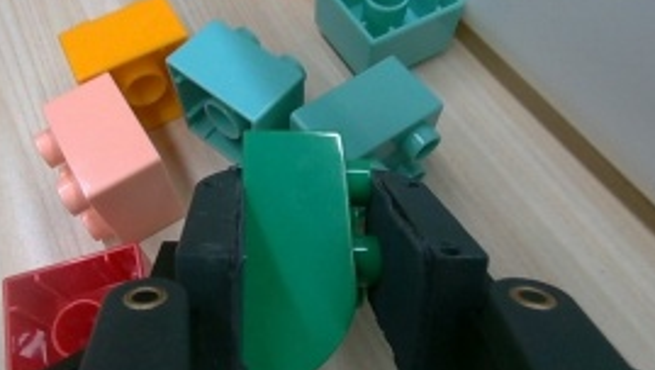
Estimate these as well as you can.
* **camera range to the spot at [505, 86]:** 170 mm
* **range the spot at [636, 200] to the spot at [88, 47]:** 152 mm
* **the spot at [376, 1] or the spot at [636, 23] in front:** the spot at [636, 23]
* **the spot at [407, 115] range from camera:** 126 mm
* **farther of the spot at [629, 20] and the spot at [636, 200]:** the spot at [636, 200]
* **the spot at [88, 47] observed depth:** 133 mm
